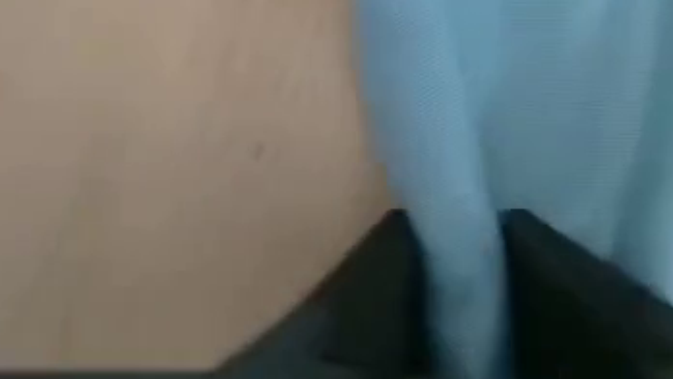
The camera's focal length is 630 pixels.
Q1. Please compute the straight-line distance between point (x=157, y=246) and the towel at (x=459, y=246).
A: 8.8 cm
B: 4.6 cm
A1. B

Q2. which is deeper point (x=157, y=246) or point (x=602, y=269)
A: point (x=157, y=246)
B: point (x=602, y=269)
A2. A

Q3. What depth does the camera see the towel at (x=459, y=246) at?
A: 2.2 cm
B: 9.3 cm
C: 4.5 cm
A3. B

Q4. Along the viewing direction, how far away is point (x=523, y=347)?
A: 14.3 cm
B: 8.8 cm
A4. B

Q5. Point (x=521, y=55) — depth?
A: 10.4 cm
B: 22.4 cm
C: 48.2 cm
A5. A

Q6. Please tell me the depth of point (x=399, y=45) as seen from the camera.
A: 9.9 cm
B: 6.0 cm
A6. A

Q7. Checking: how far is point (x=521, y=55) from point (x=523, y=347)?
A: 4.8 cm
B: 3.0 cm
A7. A

